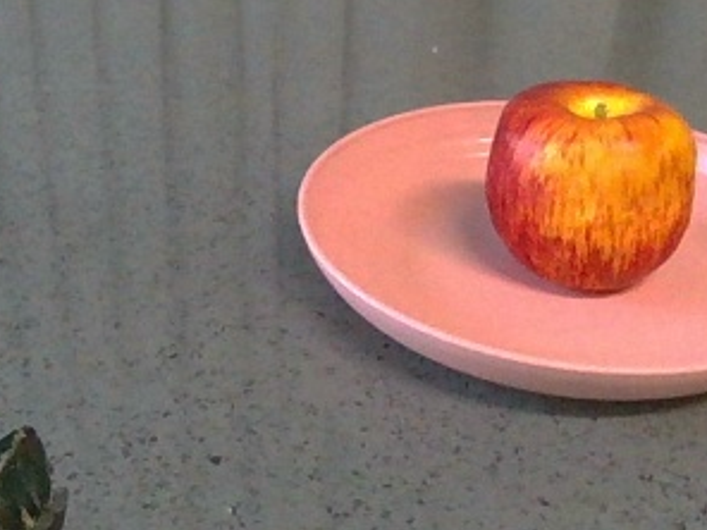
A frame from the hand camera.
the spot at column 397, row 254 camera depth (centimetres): 35.8
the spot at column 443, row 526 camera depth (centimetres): 24.9
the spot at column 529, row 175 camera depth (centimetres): 31.2
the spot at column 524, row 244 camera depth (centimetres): 32.8
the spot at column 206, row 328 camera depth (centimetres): 32.3
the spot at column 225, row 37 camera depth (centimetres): 59.4
